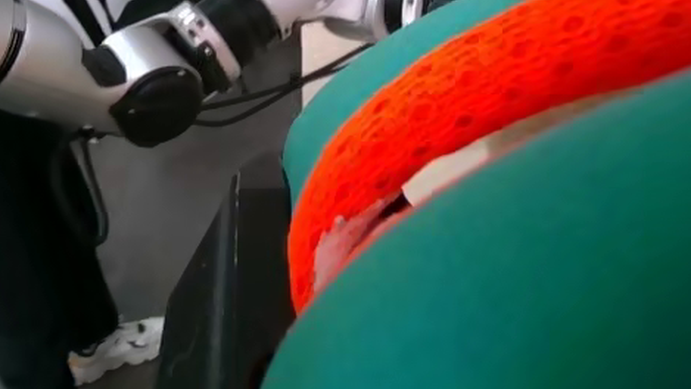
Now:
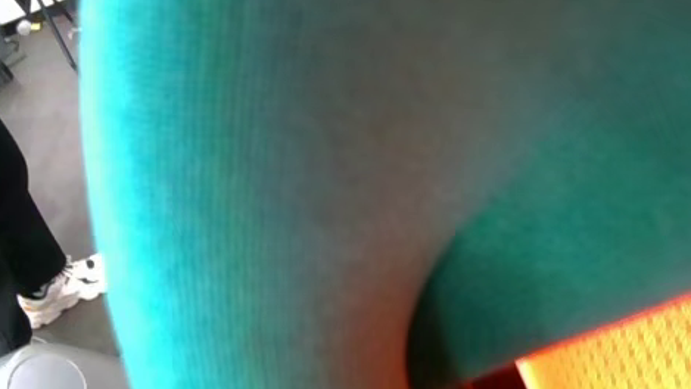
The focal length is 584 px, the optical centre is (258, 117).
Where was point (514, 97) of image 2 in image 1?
out of view
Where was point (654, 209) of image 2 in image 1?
out of view
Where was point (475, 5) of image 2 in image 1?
out of view
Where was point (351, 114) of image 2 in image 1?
out of view
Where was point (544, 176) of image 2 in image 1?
out of view
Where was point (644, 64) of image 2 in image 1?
out of view
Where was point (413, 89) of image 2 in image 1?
out of view
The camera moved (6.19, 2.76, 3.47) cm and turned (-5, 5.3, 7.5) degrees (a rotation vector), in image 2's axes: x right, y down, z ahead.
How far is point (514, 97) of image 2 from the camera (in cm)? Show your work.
In image 1: out of view, so can't triangulate
Depth: about 5.7 cm
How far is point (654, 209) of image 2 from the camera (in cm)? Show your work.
In image 1: out of view, so can't triangulate
Depth: about 6.0 cm
